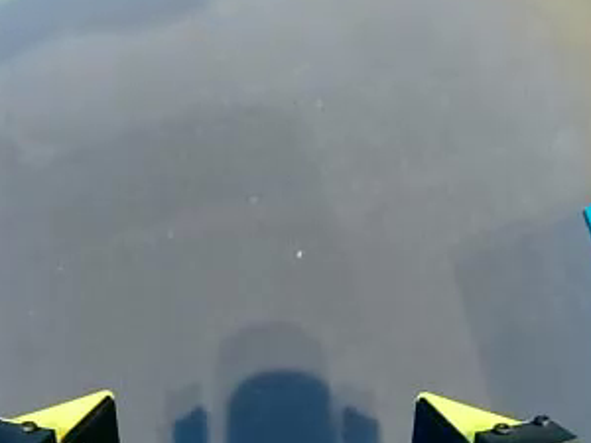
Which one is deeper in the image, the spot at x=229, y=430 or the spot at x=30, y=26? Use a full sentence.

Comparing the spot at x=30, y=26 with the spot at x=229, y=430, the object at greater depth is the spot at x=30, y=26.

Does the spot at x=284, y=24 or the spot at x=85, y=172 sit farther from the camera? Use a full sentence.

Of the spot at x=284, y=24 and the spot at x=85, y=172, the more distant from the viewpoint is the spot at x=284, y=24.

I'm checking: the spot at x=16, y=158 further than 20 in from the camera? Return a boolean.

False

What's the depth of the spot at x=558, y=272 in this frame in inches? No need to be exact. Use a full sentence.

Looking through the camera, the spot at x=558, y=272 is about 11 in away.

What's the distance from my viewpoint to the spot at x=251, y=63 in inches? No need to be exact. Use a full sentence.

The distance between the lens and the spot at x=251, y=63 is 12 in.

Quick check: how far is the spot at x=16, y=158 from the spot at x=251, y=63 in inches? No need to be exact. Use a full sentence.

The estimated distance from the spot at x=251, y=63 to the spot at x=16, y=158 is 8 in.

